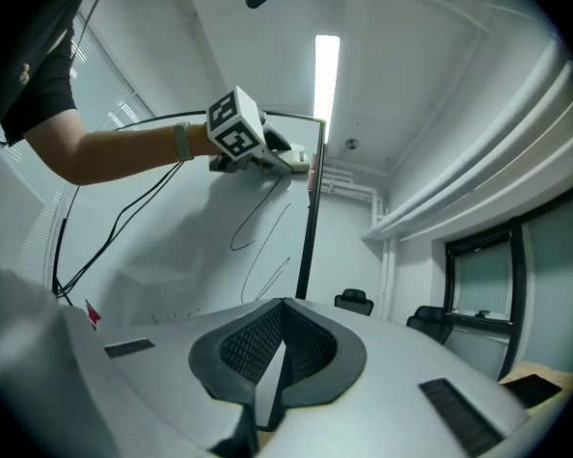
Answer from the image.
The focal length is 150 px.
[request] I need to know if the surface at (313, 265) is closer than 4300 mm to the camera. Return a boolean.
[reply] True
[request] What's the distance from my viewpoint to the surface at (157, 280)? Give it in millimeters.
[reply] 276 mm
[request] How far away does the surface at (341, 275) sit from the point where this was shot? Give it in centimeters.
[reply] 232.2 cm
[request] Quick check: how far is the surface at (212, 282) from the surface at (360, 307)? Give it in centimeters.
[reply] 198.9 cm
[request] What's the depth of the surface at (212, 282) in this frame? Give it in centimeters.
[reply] 28.1 cm
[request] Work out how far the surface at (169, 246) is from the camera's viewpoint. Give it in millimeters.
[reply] 297 mm
